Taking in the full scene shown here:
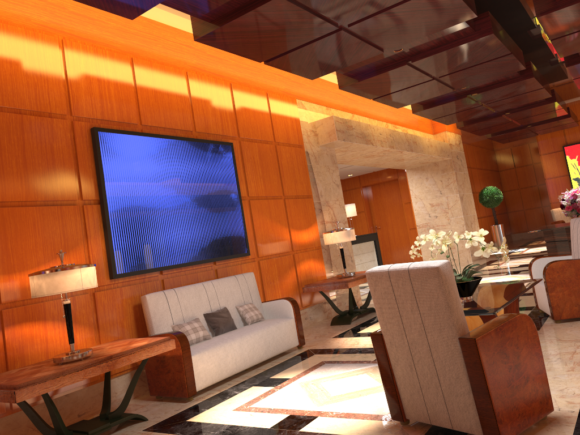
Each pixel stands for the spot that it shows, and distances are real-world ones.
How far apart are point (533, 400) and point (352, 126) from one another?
6550mm

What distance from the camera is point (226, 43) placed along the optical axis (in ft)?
16.6

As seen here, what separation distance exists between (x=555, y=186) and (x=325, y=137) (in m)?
11.1

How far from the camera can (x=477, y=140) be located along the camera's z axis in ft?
57.1

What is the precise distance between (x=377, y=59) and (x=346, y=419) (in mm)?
4700

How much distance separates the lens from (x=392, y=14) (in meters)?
5.04

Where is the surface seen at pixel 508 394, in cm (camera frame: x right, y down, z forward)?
(110, 99, 253)

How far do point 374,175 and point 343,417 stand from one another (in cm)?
1305

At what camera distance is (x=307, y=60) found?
593 centimetres

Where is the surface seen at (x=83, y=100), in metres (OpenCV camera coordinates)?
(-1.98, -0.93, 4.80)

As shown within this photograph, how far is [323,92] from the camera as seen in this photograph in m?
8.86

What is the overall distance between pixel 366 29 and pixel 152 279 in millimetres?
3421

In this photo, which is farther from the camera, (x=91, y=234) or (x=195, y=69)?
(x=195, y=69)

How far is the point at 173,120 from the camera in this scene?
5.72m

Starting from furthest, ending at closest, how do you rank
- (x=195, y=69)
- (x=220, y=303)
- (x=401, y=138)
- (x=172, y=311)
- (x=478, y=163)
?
(x=478, y=163) → (x=401, y=138) → (x=195, y=69) → (x=220, y=303) → (x=172, y=311)

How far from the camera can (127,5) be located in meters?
4.05

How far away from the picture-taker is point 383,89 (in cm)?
764

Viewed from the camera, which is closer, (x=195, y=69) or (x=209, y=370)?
(x=209, y=370)

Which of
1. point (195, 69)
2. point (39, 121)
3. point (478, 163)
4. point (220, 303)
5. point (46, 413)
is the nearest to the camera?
point (46, 413)

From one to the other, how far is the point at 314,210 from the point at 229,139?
6.56 feet

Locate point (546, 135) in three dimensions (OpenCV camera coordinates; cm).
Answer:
(828, -201, 1621)

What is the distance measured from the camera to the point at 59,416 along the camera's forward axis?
133 inches

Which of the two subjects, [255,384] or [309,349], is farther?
[309,349]
